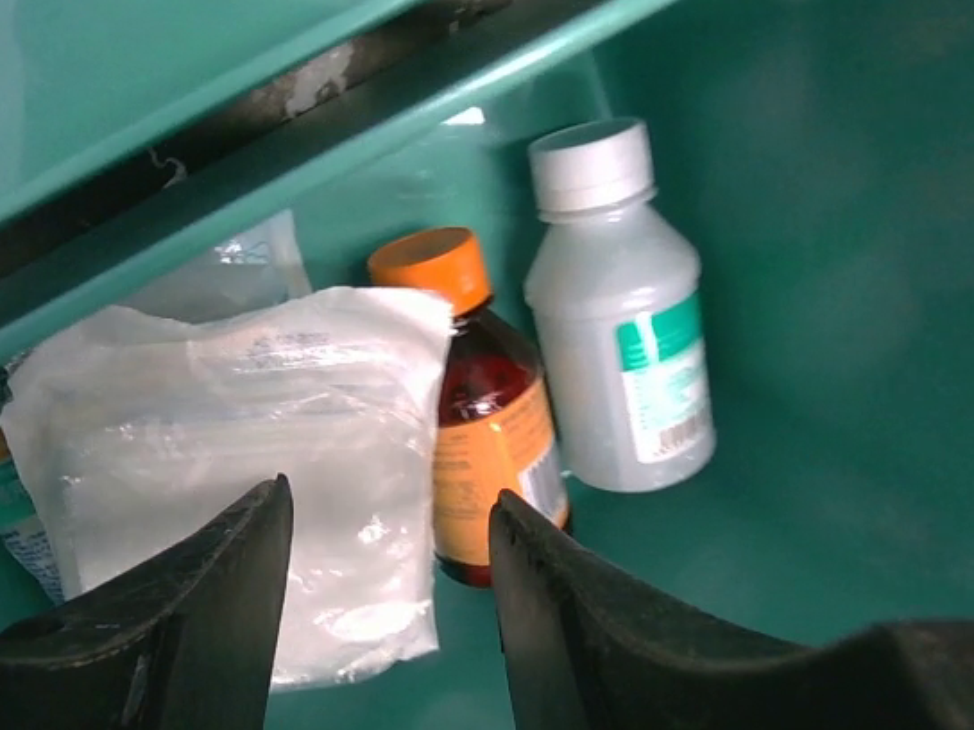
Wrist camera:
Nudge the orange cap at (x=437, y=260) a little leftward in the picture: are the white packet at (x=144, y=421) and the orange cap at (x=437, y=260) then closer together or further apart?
closer together
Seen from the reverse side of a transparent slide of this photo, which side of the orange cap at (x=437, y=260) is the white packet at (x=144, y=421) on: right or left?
right
